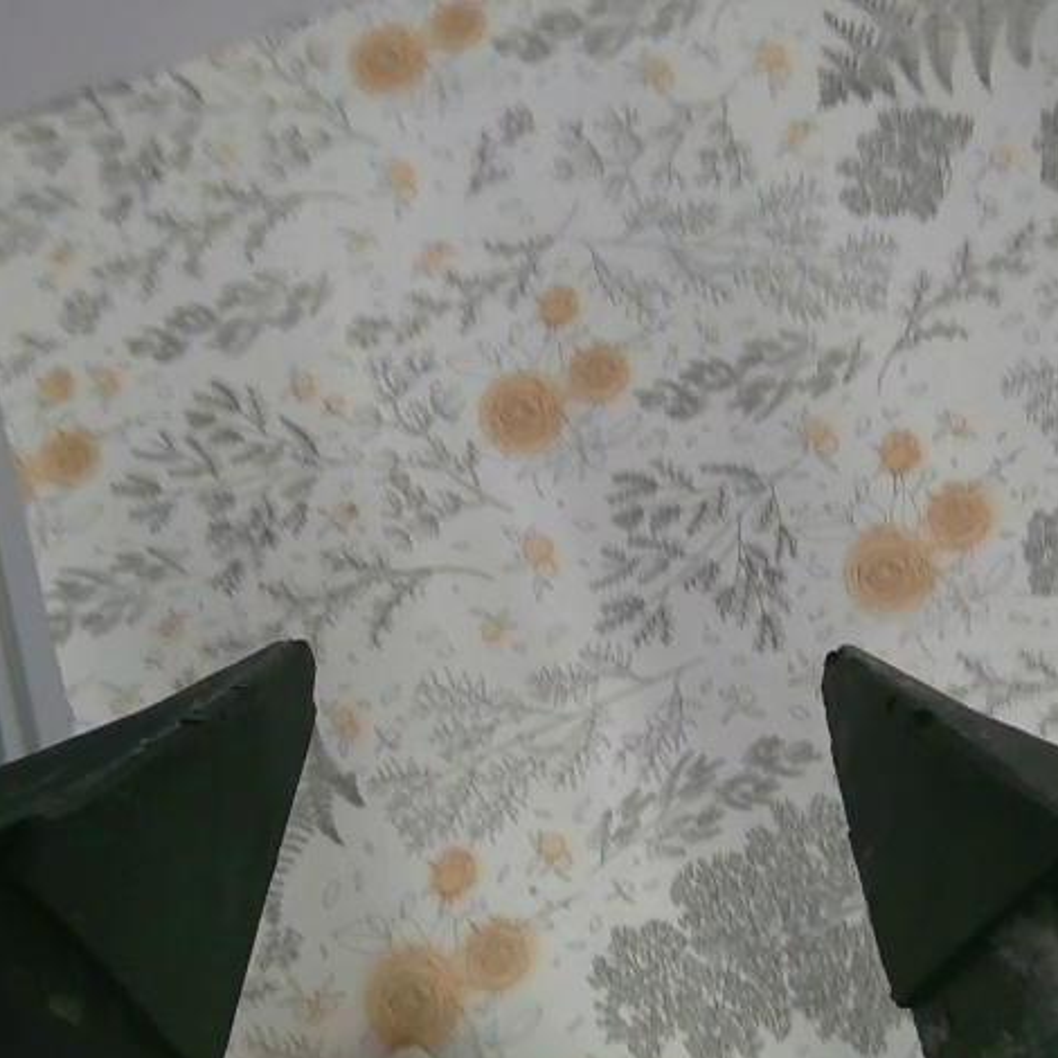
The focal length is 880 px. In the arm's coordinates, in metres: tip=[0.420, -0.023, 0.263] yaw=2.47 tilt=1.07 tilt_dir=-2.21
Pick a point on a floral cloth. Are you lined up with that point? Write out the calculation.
Floral cloth: at (579, 361)
Spot straight below the gripper: (608, 703)
Offset right in the picture ~ -0.013 m
Offset up in the picture ~ 0.159 m
Picture right, in the arm's axes = (cos(yaw), sin(yaw)) = (cos(2.47), sin(2.47)) = (-0.783, 0.622)
Picture up, in the arm's axes = (-sin(yaw), cos(yaw)) = (-0.622, -0.783)
Move = offset right * picture right + offset up * picture up = -0.013 * (-0.783, 0.622) + 0.159 * (-0.622, -0.783) = (-0.089, -0.133) m
Goal = tip + move = (0.420, -0.023) + (-0.089, -0.133) = (0.331, -0.156) m
Distance to move = sqrt((-0.089)**2 + (-0.133)**2) = 0.160 m
Lined up (within 0.02 m)? 0.160 >= 0.02, so no
